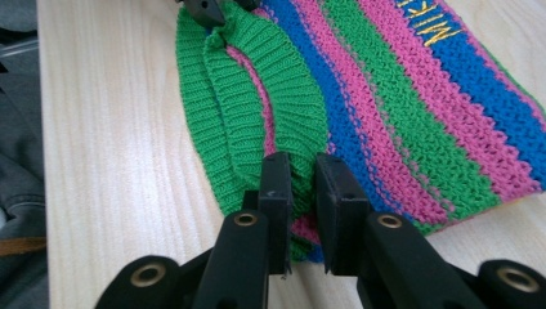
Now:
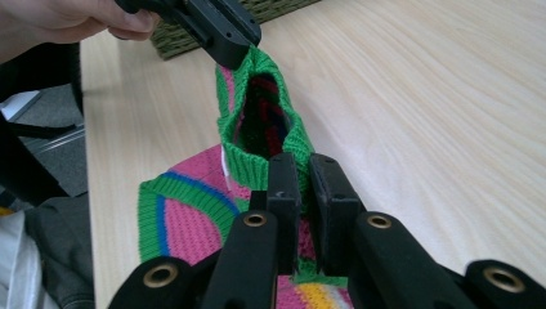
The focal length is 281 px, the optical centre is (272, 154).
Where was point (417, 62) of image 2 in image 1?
out of view
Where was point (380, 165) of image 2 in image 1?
[497, 34]
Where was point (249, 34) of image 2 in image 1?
moved
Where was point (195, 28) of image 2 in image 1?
moved
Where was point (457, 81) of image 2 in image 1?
out of view
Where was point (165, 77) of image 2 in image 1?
out of view
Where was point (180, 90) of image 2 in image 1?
out of view
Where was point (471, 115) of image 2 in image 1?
out of view
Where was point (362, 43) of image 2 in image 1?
out of view
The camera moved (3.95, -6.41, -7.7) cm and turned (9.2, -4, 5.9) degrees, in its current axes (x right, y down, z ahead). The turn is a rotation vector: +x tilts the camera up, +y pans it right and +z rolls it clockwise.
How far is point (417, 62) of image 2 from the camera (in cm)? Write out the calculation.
In image 1: out of view, so can't triangulate
Depth by eye ≈ 28.9 cm
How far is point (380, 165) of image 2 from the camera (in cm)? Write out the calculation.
In image 1: (497, 34)
Lens distortion: small
With the camera's turn undone = (497, 34) rotated by (-9.2, 4, -5.9) degrees = (504, 56)
Shift in x = 504 - 380 = 124 px
Pixels from centre = 504 - 272 = 232 px
Depth = (focal length · move right - pixels from centre · move ahead) / shift = (281 · 3.95 - 232 · (-7.7)) / 124 = (1109.95 - (-1786.4)) / 124 = 2896.35 / 124 = 23.4 cm
